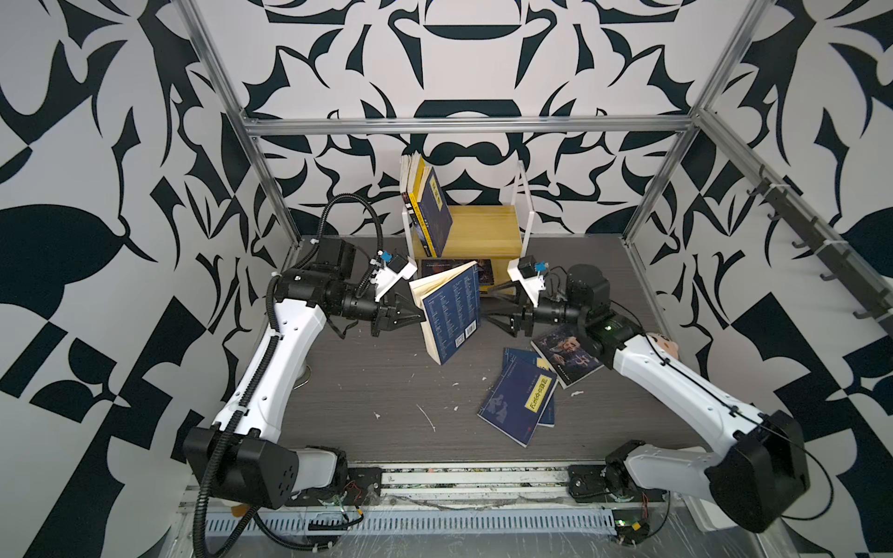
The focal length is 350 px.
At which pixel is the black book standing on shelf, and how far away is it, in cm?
(407, 201), 76.4 cm
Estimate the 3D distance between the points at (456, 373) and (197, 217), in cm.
71.8
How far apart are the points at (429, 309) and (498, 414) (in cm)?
37.9
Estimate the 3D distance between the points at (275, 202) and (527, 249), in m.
0.81
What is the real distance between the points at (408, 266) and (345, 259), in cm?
11.2
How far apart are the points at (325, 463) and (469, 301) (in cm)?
38.7
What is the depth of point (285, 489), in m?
0.45
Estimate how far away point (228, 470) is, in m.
0.42
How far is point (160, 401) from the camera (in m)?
0.70
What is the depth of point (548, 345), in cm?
95.4
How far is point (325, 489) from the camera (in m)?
0.68
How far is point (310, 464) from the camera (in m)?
0.56
